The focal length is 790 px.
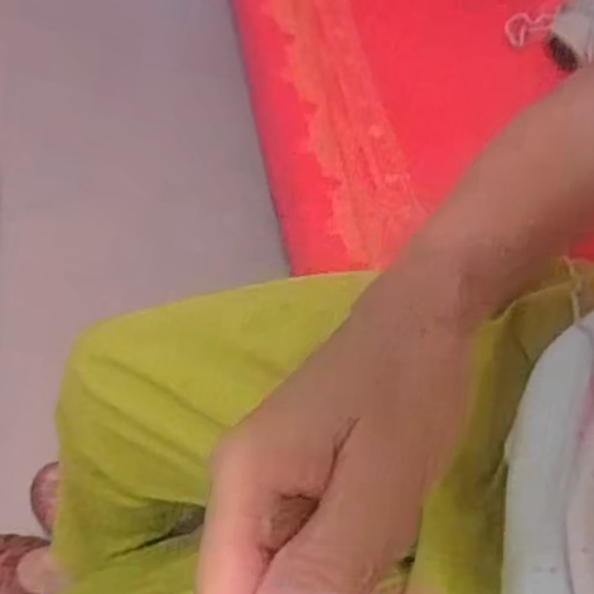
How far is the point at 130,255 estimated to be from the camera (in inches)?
79.01

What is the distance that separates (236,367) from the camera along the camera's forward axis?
51.7 centimetres

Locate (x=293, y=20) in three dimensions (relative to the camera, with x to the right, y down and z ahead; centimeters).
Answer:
(-0.3, -26.2, 74.8)

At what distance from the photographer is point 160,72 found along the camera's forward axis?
172.7 cm

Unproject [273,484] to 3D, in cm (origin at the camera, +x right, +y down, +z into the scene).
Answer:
(-0.6, 5.1, 21.4)

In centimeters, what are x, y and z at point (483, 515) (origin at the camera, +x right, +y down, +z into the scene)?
(10.4, 12.1, 43.5)

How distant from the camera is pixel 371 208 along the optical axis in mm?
648

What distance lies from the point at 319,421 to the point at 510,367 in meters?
0.27

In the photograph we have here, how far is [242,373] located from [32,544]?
0.56 metres

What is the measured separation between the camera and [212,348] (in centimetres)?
52.8

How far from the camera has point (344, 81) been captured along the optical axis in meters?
0.72

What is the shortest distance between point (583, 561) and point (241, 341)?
0.25 meters

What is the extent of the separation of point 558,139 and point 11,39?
5.302 feet

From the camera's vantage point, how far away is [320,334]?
19.54 inches

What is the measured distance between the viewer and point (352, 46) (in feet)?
2.42

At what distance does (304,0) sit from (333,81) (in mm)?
99

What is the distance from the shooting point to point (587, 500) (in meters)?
0.35
